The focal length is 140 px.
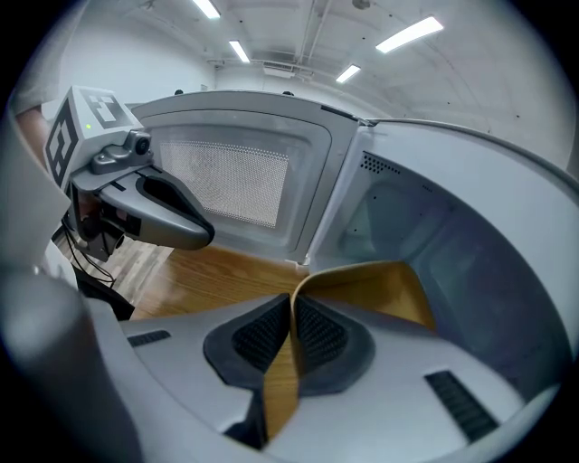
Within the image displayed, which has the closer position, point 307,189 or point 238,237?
point 307,189

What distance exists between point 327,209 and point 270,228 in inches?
3.84

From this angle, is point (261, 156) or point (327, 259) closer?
point (261, 156)

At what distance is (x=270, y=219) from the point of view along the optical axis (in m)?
0.210

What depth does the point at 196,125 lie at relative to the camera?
4.79 inches

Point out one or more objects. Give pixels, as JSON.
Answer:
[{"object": "container", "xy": [380, 289]}]

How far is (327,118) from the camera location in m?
0.112

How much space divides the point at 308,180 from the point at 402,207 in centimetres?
16.4

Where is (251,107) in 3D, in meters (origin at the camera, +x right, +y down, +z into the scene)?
(-0.044, -0.124, 0.110)

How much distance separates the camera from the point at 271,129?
0.125 meters

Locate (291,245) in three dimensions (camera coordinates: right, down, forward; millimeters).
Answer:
(-3, 32, 225)

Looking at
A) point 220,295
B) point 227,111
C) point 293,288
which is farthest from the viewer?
point 293,288

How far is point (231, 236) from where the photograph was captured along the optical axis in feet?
0.768

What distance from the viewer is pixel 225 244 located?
0.796ft

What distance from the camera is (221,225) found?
22.6cm

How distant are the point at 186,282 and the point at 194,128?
0.232m

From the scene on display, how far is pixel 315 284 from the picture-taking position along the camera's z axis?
118 millimetres

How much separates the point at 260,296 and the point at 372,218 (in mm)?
223
